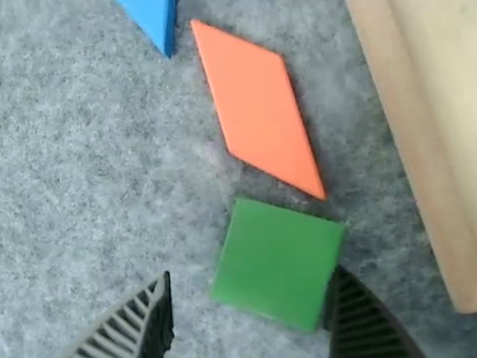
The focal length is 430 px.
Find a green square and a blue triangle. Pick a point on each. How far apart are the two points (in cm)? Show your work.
Green square: at (277, 264), depth: about 13.8 cm
Blue triangle: at (152, 15), depth: about 15.1 cm
Difference in the image plane: about 9.5 cm
Depth difference = 15.1 - 13.8 = 1.3 cm
Total distance = sqrt(difference in the image plane^2 + depth difference^2) = sqrt(9.5^2 + 1.3^2) = 9.6 cm
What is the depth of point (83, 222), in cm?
16.7
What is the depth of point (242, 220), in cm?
14.1
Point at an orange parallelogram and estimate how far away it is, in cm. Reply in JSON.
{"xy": [259, 106], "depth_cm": 14.0}
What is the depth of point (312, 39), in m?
0.145
